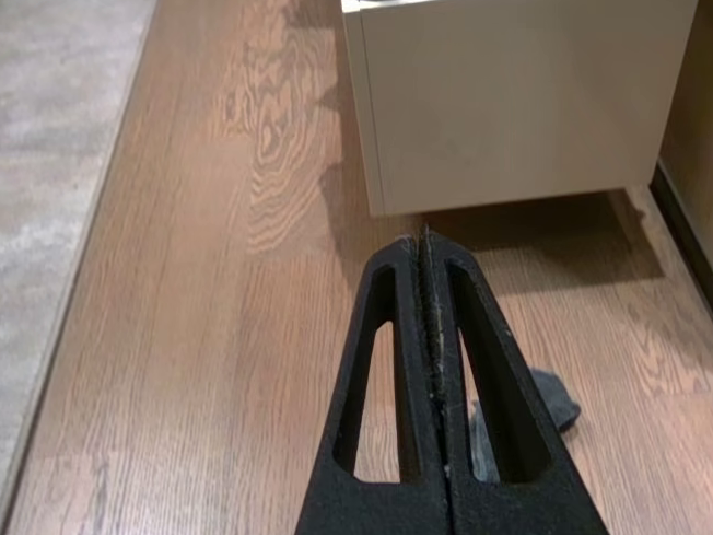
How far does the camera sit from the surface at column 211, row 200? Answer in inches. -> Looks like 46.5 inches.
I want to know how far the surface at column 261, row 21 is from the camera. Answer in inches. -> The camera is 61.9 inches from the surface at column 261, row 21.
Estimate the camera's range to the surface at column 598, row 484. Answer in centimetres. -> Somewhere near 78.2 centimetres.
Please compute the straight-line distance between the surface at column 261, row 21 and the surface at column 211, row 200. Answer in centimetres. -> It comes to 58.6 centimetres.
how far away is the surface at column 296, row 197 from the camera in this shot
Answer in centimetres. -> Approximately 116.4 centimetres.
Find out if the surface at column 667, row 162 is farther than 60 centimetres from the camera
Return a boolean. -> True
